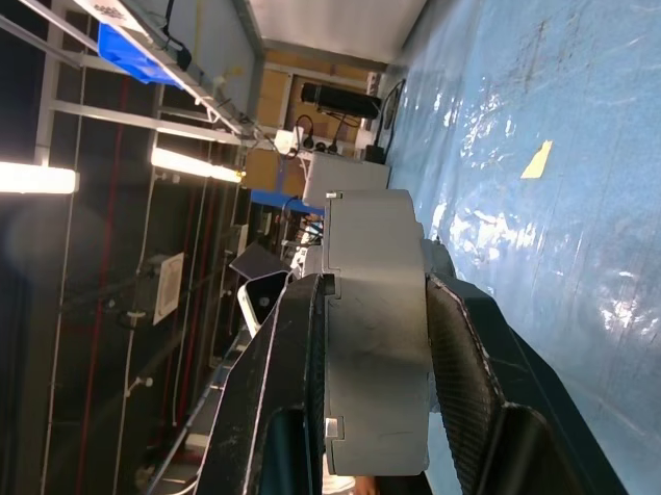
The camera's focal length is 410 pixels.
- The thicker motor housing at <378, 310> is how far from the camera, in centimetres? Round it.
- 9 cm
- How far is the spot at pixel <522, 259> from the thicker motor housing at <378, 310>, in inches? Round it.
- 8 in
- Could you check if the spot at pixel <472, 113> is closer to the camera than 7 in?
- no
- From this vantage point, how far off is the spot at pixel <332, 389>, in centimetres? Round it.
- 10 cm
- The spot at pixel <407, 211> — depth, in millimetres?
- 111 mm
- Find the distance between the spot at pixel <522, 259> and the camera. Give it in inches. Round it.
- 10 in
